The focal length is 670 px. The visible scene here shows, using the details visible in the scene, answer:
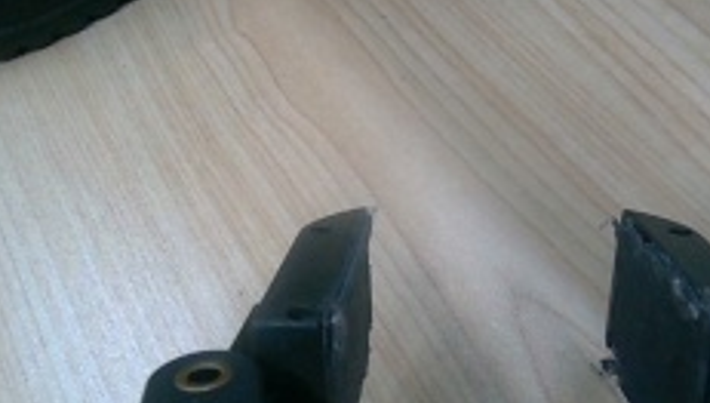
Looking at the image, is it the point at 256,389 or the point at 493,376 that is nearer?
the point at 256,389

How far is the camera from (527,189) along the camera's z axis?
133 mm

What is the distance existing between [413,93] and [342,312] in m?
0.085

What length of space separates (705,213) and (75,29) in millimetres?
156

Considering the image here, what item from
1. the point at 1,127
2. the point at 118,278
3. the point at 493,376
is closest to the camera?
the point at 493,376

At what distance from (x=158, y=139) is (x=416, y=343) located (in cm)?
7.7

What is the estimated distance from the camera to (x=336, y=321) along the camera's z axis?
0.235ft

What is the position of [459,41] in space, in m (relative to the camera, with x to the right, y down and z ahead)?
(0.025, -0.037, 0.157)

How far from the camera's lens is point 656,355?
0.078 meters

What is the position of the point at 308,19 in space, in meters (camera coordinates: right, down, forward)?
(-0.011, -0.045, 0.169)

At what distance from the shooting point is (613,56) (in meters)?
0.147

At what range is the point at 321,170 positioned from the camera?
0.144 metres

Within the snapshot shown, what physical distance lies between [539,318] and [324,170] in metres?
0.055

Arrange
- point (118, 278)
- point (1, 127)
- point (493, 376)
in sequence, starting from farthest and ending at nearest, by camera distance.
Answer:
1. point (1, 127)
2. point (118, 278)
3. point (493, 376)

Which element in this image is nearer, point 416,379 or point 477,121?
point 416,379

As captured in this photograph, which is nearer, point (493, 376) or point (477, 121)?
point (493, 376)

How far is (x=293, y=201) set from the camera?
14.1cm

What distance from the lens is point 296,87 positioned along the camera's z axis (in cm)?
15.8

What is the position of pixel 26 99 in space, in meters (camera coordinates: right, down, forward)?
(-0.078, -0.024, 0.171)

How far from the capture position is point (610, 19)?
153 millimetres

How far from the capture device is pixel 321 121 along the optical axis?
0.151m

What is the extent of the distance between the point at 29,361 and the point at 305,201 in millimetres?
60
